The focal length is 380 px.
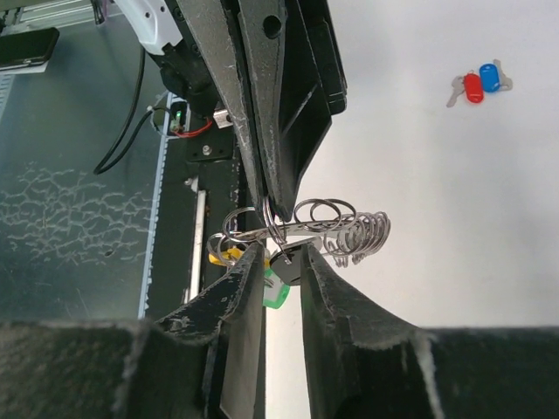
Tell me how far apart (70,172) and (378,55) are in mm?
511

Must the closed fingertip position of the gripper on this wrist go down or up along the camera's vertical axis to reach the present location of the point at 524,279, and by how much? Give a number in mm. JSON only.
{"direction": "down", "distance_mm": 59}

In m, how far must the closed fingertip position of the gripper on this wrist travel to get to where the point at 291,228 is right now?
0.014

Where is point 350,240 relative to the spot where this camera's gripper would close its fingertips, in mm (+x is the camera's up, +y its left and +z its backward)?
(2, -33, -29)

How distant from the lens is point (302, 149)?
0.617ft

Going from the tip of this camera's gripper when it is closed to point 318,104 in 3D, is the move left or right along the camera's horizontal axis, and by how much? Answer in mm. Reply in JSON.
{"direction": "right", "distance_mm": 20}

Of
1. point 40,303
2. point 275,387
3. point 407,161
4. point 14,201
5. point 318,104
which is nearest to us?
point 318,104

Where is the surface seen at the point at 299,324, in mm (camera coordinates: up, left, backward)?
(-134, -23, -437)

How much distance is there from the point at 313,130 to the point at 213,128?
390 mm

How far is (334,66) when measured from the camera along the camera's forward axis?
19.2 centimetres

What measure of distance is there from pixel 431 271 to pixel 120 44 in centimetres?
65.0

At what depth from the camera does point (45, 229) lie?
1.858 ft

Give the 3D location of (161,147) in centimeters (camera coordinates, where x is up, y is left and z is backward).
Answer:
(9.5, 18.0, -57.5)

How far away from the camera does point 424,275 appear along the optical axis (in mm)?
426

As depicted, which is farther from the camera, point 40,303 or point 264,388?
point 40,303

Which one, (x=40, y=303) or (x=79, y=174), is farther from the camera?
(x=79, y=174)

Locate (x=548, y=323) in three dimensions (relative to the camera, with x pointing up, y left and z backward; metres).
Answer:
(-0.118, -0.279, -0.381)

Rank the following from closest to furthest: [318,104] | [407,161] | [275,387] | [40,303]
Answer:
[318,104]
[275,387]
[407,161]
[40,303]

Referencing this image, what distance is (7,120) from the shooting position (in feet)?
2.223

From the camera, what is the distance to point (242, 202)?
0.519 metres

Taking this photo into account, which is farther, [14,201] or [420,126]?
[14,201]

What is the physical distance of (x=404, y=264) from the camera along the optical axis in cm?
43.6

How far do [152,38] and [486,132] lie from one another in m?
0.422

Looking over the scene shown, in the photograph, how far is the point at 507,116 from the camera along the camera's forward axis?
47.5 centimetres

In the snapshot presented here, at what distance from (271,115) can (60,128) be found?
2.021 feet

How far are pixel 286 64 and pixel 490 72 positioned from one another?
440mm

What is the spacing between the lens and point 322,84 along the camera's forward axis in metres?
0.196
